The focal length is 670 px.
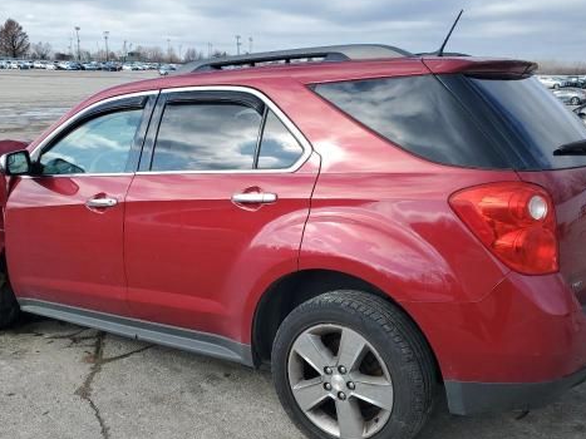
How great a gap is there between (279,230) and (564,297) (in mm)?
1180

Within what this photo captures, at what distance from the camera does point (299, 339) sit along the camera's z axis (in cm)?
293

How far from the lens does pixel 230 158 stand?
3.22 m

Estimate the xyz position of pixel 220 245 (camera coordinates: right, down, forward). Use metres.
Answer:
(-0.34, 0.12, 3.14)

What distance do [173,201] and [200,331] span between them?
2.22ft

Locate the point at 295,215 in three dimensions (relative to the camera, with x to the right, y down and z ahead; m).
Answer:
(0.01, -0.02, 2.90)

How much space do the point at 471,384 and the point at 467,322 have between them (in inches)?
10.3

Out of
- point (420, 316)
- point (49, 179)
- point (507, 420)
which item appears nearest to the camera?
point (420, 316)

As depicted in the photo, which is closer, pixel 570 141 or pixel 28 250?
pixel 570 141

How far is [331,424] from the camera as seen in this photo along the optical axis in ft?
9.64

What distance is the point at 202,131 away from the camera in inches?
133

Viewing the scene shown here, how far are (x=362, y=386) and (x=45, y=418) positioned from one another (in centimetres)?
161

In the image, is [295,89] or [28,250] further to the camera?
[28,250]

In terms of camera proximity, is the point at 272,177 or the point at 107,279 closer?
the point at 272,177

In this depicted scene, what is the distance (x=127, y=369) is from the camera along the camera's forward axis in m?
3.88

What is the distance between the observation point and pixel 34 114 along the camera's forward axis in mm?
23947

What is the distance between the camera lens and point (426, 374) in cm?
268

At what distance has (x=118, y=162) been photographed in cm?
368

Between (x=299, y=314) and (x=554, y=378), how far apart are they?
1052 mm

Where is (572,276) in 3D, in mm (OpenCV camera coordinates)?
(1106, 226, 2663)

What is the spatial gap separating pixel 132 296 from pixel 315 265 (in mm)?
1228

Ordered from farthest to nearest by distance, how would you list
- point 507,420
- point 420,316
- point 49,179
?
1. point 49,179
2. point 507,420
3. point 420,316

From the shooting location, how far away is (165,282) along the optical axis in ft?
11.2
